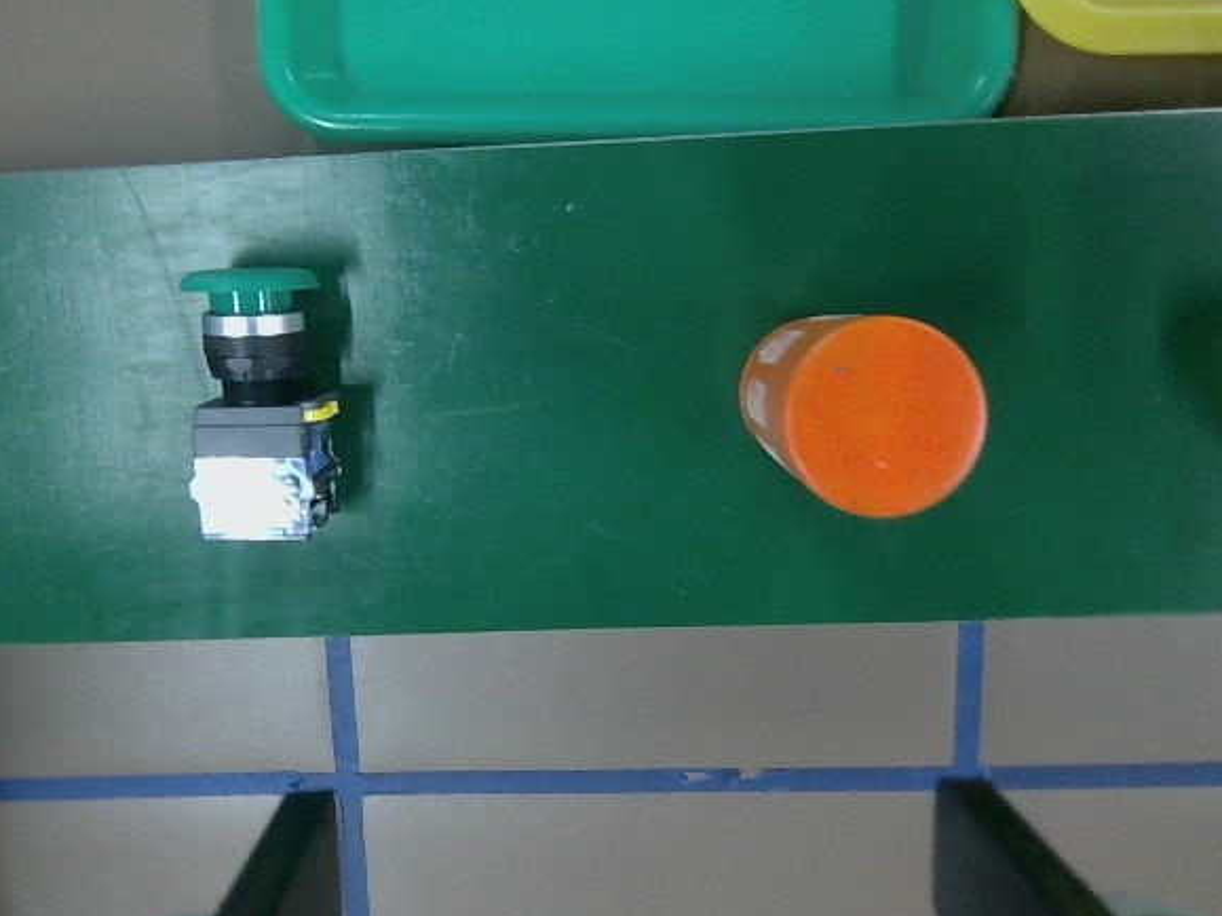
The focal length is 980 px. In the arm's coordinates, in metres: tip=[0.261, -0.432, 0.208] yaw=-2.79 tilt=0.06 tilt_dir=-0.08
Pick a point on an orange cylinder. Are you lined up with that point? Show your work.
Orange cylinder: at (866, 414)
Going straight down, the gripper lands at: (624, 596)
Gap right in the picture ≈ 0.054 m
Gap up in the picture ≈ 0.059 m
Picture right, in the arm's axes = (cos(yaw), sin(yaw)) = (cos(-2.79), sin(-2.79)) = (-0.939, -0.344)
Picture up, in the arm's axes = (-sin(yaw), cos(yaw)) = (0.344, -0.939)
Move = gap right × picture right + gap up × picture up = 0.054 × (-0.939, -0.344) + 0.059 × (0.344, -0.939) = (-0.030, -0.074) m
New position = tip + move = (0.261, -0.432) + (-0.030, -0.074) = (0.231, -0.506) m
Length of the move = √((-0.030)² + (-0.074)²) = 0.080 m
Lined up (within 0.02 m)? 0.080 ≥ 0.02, so no
